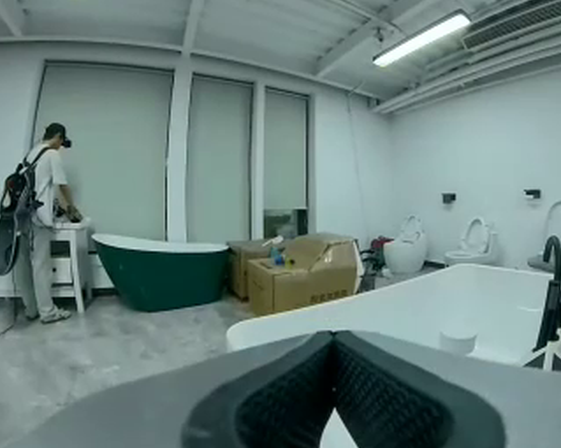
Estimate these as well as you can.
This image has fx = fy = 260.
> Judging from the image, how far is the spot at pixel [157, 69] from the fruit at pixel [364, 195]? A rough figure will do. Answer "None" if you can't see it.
None
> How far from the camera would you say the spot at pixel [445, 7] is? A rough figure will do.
approx. 1.9 metres
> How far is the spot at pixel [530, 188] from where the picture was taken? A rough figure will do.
approx. 2.4 metres
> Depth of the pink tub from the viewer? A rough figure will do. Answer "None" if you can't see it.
None
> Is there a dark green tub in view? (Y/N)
Y
